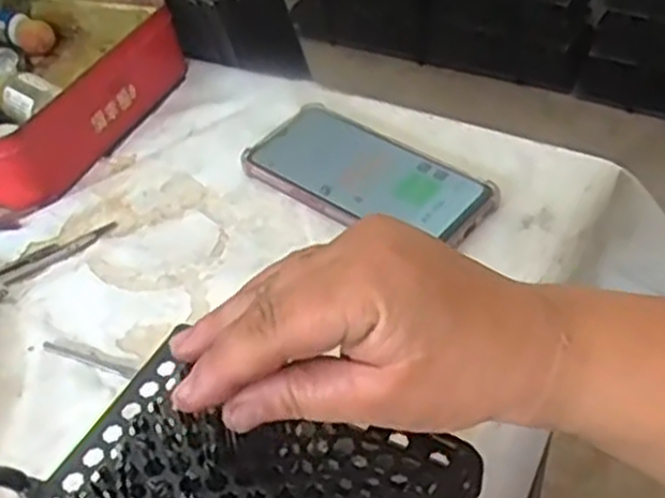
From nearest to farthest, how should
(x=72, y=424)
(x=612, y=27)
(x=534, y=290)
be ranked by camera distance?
(x=534, y=290) → (x=72, y=424) → (x=612, y=27)

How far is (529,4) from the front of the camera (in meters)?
1.42

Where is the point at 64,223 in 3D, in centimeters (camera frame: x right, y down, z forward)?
(-17.3, -1.7, 53.9)

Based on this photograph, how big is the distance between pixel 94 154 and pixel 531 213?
30.7 cm

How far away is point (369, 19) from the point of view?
1.60m

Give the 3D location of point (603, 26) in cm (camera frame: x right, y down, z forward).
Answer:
(46.7, -38.5, 138.9)

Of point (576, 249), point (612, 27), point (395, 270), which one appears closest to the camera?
point (395, 270)

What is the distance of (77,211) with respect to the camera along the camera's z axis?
0.54 meters

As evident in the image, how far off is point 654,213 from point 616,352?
304mm

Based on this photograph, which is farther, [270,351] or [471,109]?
[471,109]

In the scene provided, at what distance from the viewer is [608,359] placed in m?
0.29

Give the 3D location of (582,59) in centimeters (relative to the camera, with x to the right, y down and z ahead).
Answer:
(45.0, -34.1, 144.8)

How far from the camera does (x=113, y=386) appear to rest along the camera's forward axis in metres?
0.45

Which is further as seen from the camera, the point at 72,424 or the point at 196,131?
the point at 196,131

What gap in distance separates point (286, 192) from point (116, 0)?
0.24 meters

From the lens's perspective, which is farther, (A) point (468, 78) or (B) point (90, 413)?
(A) point (468, 78)

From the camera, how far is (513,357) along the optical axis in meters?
0.28

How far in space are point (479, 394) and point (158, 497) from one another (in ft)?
0.42

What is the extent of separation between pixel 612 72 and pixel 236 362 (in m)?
1.32

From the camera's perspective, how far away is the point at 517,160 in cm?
54.3

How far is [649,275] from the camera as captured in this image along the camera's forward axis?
0.57m

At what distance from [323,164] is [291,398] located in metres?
0.28

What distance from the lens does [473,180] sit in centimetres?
52.3
